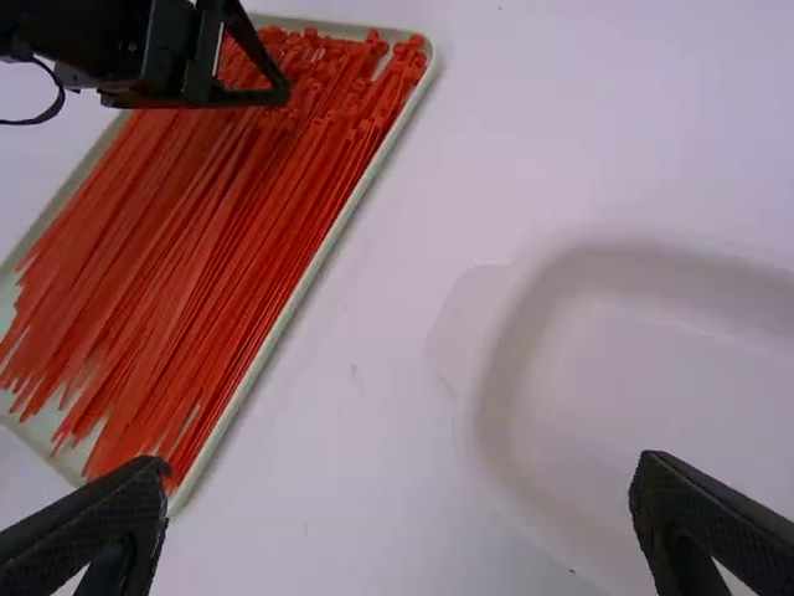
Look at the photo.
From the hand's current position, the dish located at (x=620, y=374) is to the right.
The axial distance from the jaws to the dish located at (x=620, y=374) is 12.4 cm.
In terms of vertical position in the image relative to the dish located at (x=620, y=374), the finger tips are further down.
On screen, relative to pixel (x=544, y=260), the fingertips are lower.
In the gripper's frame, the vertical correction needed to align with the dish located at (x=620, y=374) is 5.9 cm down.
